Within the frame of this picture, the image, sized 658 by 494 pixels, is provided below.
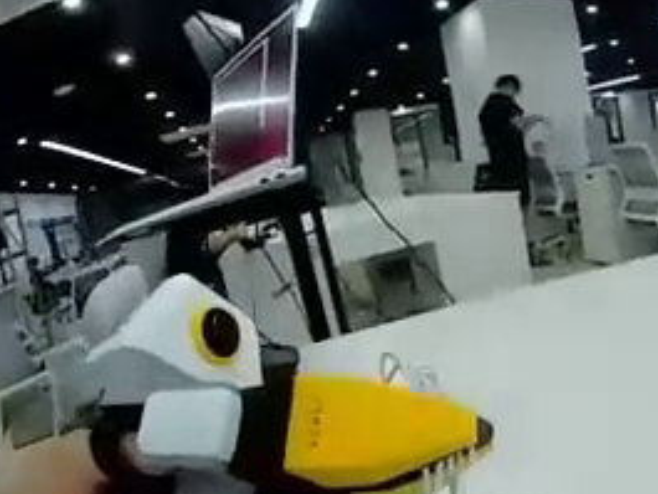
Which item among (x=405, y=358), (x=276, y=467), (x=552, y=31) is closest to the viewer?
(x=276, y=467)

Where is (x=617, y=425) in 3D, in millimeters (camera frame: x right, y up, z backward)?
(151, -92, -234)

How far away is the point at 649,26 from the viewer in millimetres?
4578

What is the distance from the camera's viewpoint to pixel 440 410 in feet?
0.399

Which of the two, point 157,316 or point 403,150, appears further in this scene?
point 403,150

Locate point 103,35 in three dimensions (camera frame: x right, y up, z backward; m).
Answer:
(-2.003, 1.859, -3.981)

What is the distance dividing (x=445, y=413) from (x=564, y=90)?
15.997 ft

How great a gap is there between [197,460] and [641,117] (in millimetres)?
5675

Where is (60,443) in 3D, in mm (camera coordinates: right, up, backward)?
(-111, -70, -180)

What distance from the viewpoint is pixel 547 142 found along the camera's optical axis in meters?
4.210

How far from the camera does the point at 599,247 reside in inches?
127.93

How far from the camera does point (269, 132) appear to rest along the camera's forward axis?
2.451ft

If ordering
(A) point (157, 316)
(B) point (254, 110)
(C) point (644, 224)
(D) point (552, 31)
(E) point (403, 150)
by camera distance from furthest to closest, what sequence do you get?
(E) point (403, 150)
(D) point (552, 31)
(C) point (644, 224)
(B) point (254, 110)
(A) point (157, 316)

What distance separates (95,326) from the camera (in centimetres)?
22.1

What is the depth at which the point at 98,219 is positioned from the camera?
18.712 ft

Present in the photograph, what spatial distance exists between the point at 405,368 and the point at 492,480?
0.177 m

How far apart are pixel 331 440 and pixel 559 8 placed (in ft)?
17.315

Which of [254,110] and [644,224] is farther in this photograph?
[644,224]

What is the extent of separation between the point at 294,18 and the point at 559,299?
0.524 metres

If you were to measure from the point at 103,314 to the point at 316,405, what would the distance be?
134 millimetres

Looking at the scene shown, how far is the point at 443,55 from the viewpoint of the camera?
520.8 centimetres

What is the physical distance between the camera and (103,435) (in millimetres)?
162

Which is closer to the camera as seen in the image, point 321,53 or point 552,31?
point 552,31
